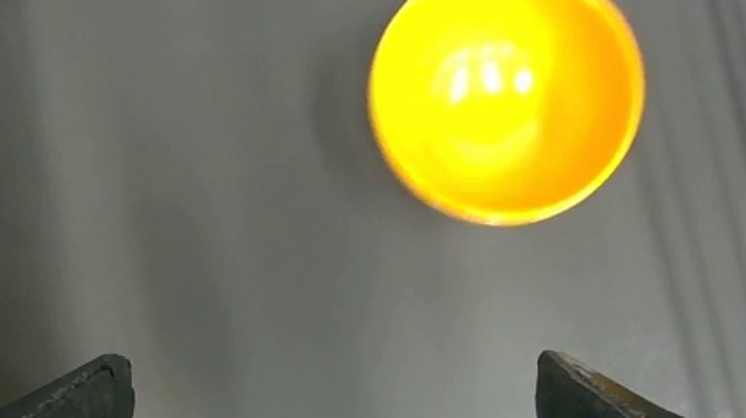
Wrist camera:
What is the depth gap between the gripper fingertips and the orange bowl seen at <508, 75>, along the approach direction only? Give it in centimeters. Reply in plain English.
The gripper's remaining advance to be level with the orange bowl seen at <508, 75> is 20.0 centimeters.

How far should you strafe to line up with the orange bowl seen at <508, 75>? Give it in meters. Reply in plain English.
The side-to-side move that centers the gripper on the orange bowl seen at <508, 75> is 0.082 meters right.

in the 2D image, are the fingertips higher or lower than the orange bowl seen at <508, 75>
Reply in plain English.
In the 2D image, the fingertips appear lower than the orange bowl seen at <508, 75>.

